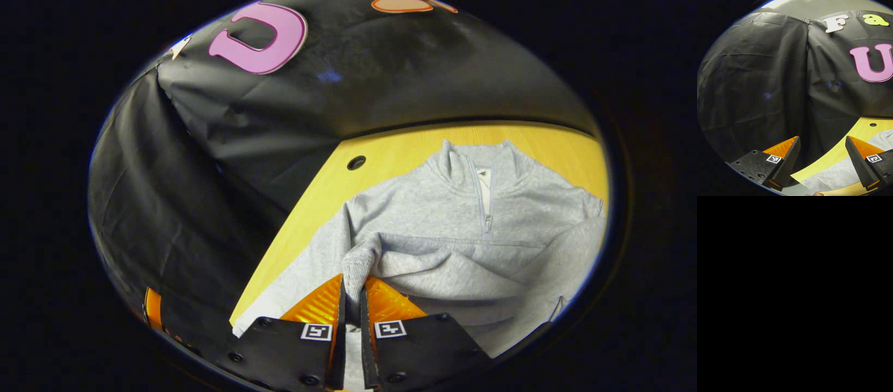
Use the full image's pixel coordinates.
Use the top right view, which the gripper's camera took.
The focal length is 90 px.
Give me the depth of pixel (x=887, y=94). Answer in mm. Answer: 339mm
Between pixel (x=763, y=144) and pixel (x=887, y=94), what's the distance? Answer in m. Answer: 0.890m
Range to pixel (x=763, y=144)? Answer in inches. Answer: 17.2in
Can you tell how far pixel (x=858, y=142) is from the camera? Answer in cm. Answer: 8.6cm
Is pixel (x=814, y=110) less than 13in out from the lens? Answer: No
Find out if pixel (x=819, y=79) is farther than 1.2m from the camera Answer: No
